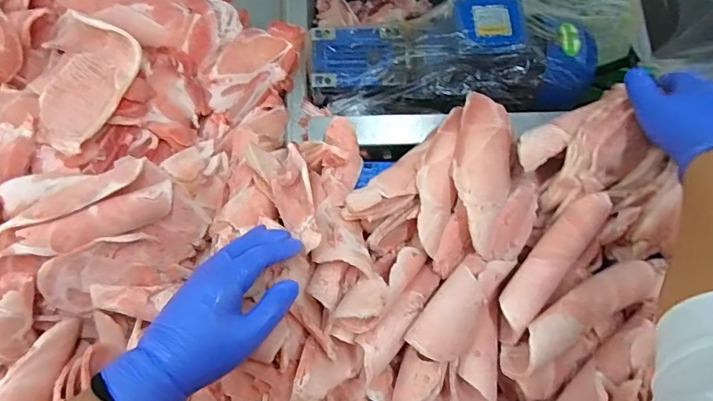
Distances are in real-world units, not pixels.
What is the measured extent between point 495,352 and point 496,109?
26.6cm

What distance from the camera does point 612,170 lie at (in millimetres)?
526

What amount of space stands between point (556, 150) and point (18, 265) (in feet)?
1.953

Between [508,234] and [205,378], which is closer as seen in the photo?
[205,378]

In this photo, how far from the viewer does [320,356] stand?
1.601 feet

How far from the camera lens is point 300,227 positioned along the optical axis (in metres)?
0.466

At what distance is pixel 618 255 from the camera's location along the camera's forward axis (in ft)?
1.827

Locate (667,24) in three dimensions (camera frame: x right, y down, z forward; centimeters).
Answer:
(38.4, -21.9, 59.3)

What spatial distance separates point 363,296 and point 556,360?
214 mm

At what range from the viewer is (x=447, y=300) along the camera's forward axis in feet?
1.549

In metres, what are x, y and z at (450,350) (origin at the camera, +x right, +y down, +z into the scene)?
(0.091, 0.145, 0.458)

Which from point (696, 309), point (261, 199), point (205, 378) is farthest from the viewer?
point (261, 199)

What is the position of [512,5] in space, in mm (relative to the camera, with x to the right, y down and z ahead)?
(180, -228, 548)

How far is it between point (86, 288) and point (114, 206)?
0.098 m

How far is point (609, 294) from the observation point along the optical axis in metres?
0.485

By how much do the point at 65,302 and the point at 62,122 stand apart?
20.5 cm

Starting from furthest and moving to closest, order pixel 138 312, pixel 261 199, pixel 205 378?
pixel 261 199 > pixel 138 312 > pixel 205 378

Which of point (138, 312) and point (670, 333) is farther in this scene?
point (138, 312)

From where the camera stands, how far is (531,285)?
1.614 ft

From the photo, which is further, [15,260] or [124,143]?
[124,143]

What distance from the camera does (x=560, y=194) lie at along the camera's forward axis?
0.531 m

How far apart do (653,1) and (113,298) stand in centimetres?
74.3

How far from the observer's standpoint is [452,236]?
0.521 meters
